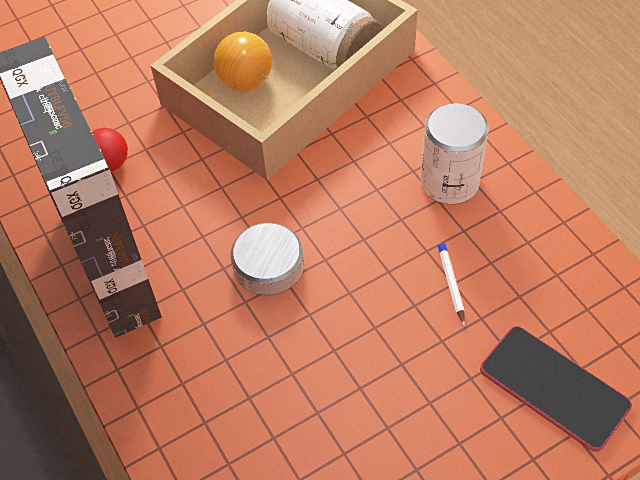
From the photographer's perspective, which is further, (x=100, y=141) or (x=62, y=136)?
(x=100, y=141)

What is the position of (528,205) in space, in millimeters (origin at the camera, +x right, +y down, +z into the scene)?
(257, -43, 1171)

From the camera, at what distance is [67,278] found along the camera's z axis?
1136mm

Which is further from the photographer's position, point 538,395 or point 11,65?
point 538,395

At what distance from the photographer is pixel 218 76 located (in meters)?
1.257

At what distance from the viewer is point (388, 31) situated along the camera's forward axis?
1243 millimetres

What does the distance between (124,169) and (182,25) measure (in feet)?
0.879

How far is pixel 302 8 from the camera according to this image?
1.258 meters

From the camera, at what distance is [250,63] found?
1.231 metres

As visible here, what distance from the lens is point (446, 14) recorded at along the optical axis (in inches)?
97.68

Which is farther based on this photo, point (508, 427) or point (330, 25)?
point (330, 25)

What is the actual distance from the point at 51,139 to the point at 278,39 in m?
0.528

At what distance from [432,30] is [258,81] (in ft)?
4.245

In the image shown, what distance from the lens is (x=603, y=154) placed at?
2.203 metres

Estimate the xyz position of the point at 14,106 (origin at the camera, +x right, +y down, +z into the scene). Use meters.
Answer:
(-0.294, -0.129, 0.915)

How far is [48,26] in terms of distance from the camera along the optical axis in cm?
138.0

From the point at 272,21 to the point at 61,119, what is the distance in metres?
0.466
